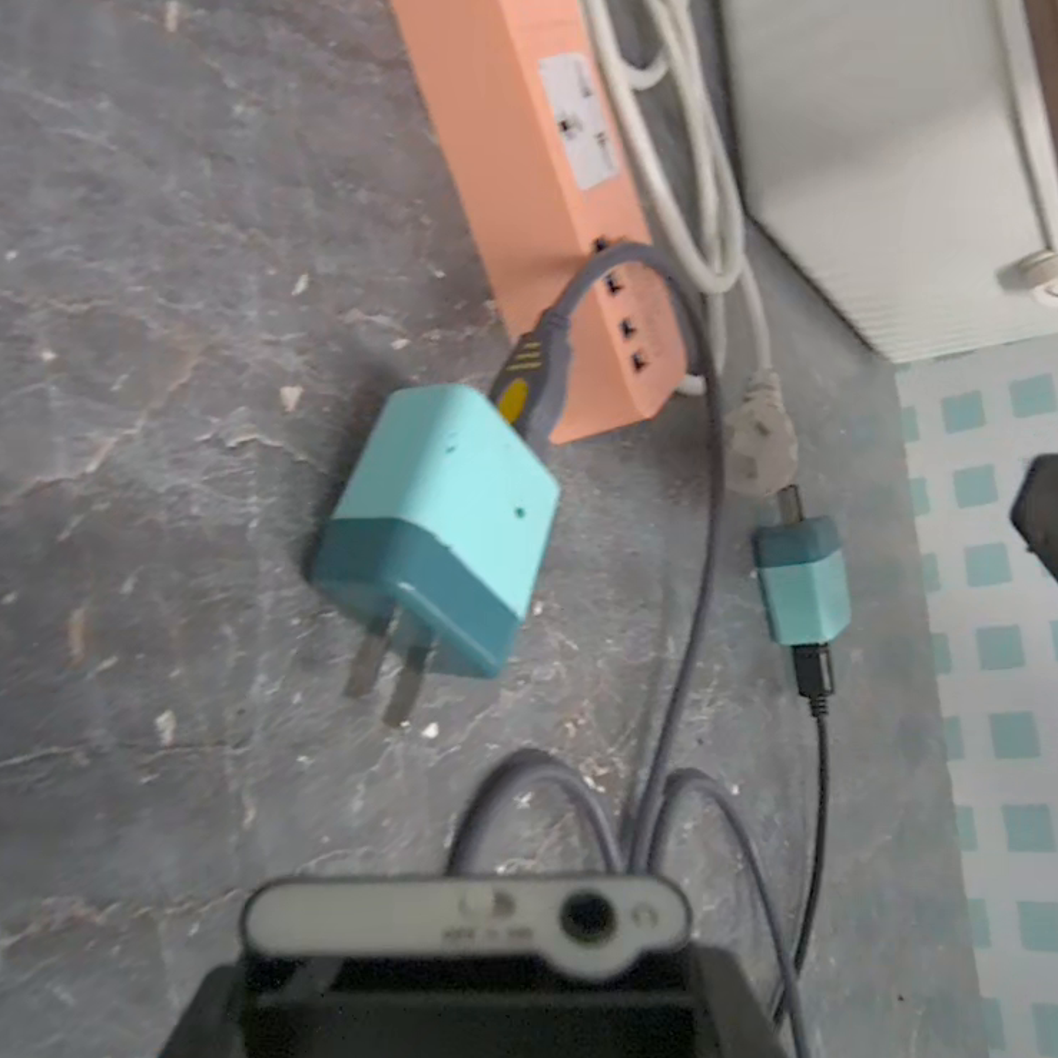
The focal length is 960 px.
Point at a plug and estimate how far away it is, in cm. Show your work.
Pixel: (425, 566)
Edges: (331, 515), (530, 596)
Size in pixels = √((530 − 331)² + (596 − 515)²) = 215 px
True size ≈ 4.4 cm
Depth = focal length × true size ÷ size in pixels = 960 × 4.4 ÷ 215 = 19.6 cm
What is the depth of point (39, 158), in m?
0.155
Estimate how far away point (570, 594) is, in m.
0.272
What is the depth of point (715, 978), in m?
0.080
